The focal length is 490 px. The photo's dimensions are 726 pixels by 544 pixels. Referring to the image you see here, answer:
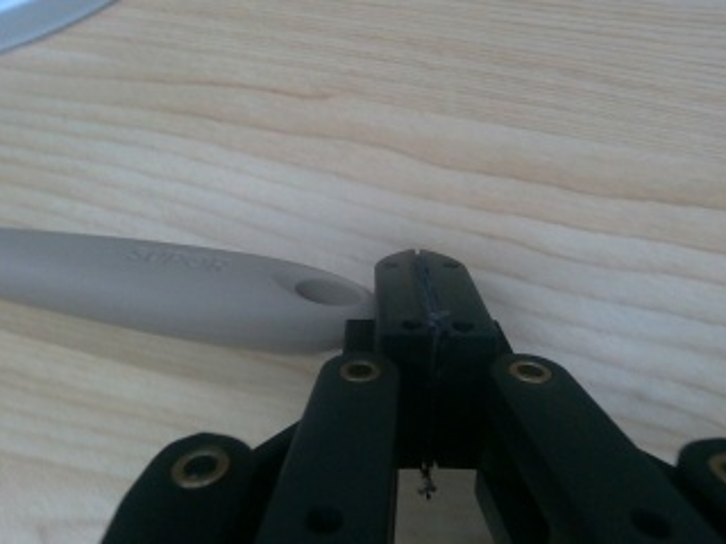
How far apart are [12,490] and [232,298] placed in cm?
6.2

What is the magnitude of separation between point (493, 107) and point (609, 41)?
4.9cm

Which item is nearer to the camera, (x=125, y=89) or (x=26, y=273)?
(x=26, y=273)

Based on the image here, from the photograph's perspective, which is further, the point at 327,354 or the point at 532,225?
the point at 532,225

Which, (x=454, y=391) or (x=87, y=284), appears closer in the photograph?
(x=454, y=391)

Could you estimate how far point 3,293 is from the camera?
0.12 meters

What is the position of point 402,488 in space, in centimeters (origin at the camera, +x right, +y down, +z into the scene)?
(0.7, 3.7, 8.4)

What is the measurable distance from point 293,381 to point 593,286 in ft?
0.25

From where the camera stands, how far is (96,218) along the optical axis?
0.448 feet

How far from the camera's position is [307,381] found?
10.6cm

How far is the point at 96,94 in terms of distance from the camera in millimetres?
160

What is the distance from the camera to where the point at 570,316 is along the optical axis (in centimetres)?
11.6

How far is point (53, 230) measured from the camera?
0.445 ft

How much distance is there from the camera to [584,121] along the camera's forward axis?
0.14 meters

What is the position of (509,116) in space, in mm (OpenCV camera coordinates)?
(44, -46, 146)

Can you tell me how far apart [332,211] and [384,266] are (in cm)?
4.2

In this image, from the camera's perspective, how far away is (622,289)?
11.9cm

